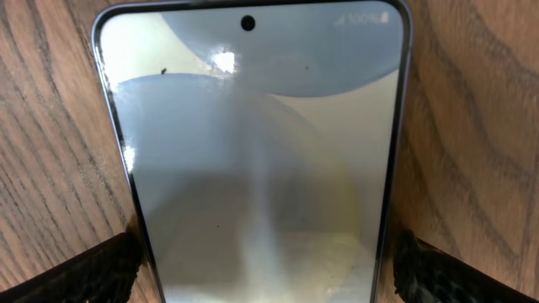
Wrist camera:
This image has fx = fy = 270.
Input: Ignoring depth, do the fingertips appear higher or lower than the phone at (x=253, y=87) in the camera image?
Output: lower
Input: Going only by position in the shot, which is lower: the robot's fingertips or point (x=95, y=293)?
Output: point (x=95, y=293)
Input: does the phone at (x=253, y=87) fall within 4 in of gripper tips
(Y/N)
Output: Y
